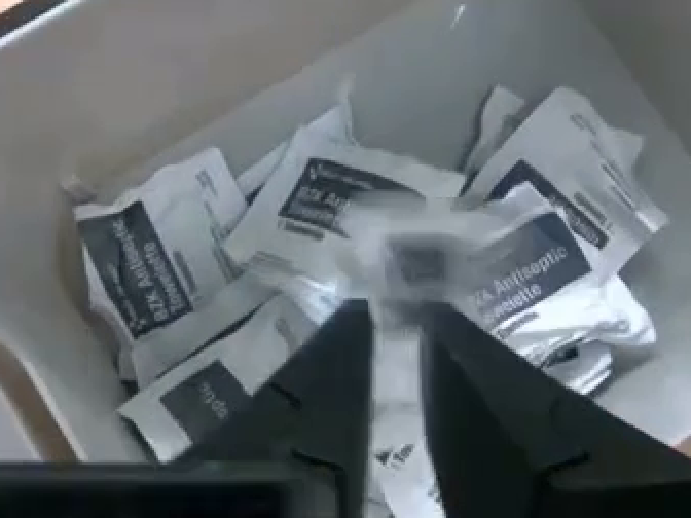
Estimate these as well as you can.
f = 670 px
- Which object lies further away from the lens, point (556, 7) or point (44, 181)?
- Looks like point (556, 7).
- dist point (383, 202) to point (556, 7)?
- That's roughly 9 cm.
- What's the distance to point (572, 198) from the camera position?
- Looks like 19 cm.
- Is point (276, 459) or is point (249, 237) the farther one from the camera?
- point (249, 237)
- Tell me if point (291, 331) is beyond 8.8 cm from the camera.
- yep
